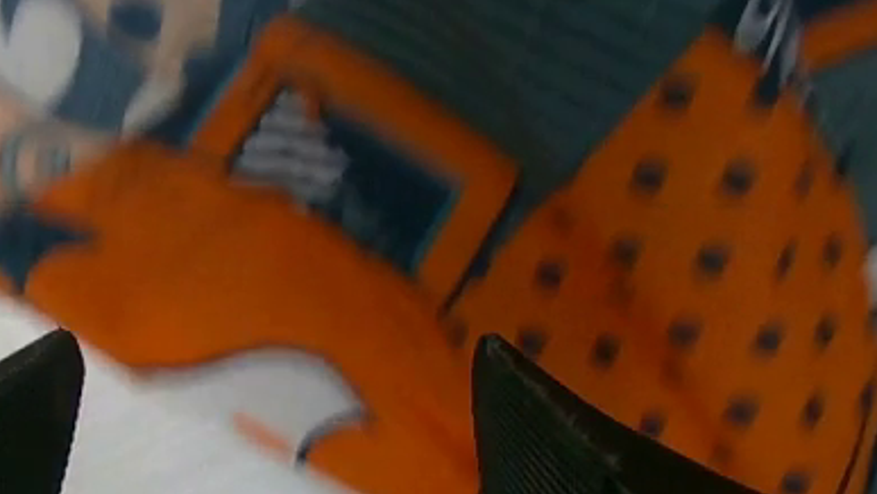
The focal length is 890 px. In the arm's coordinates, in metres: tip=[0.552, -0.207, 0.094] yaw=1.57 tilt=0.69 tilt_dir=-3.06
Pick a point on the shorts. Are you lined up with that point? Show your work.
Shorts: at (488, 37)
Going straight down, the gripper lands at: (305, 260)
Gap right in the picture ≈ 0.042 m
Gap up in the picture ≈ 0.054 m
Picture right, in the arm's axes = (cos(yaw), sin(yaw)) = (cos(1.57), sin(1.57)) = (0.001, 1.000)
Picture up, in the arm's axes = (-sin(yaw), cos(yaw)) = (-1.000, 0.001)
Move = gap right × picture right + gap up × picture up = 0.042 × (0.001, 1.000) + 0.054 × (-1.000, 0.001) = (-0.054, 0.042) m
Target = tip + move = (0.552, -0.207) + (-0.054, 0.042) = (0.498, -0.165) m
Distance to move = √((-0.054)² + 0.042²) = 0.068 m
Lined up (within 0.02 m)? 0.068 ≥ 0.02, so no
